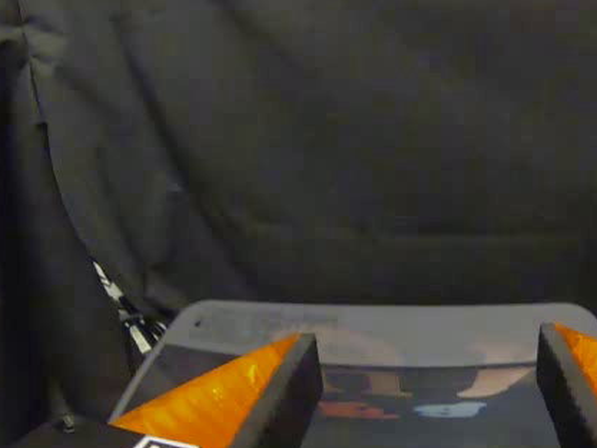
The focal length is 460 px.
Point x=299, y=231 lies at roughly 748 mm from the camera.
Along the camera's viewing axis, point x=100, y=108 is 703 mm out.
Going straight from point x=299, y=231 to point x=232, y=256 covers 173 mm.
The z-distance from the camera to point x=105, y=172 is 751 mm.
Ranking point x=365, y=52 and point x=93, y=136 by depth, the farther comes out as point x=93, y=136.
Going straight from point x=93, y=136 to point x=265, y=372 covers 701 mm.
